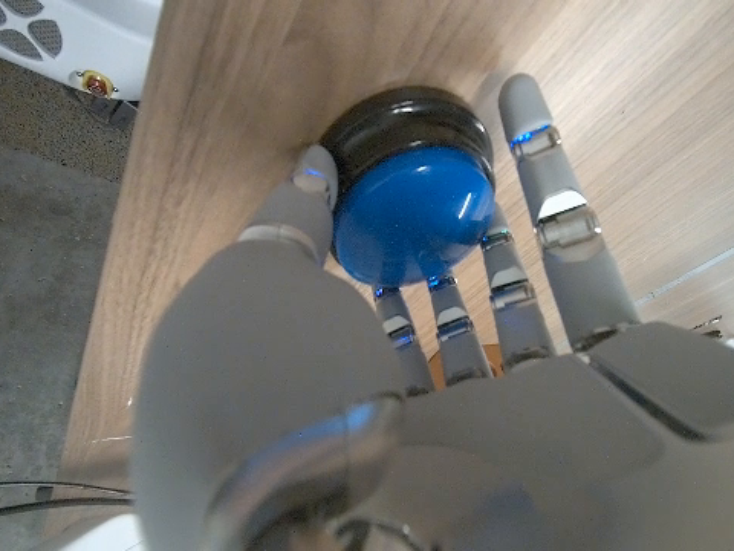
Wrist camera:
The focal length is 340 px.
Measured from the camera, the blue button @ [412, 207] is 130 mm away.
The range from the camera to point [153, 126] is 124 mm.
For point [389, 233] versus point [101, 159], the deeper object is point [101, 159].
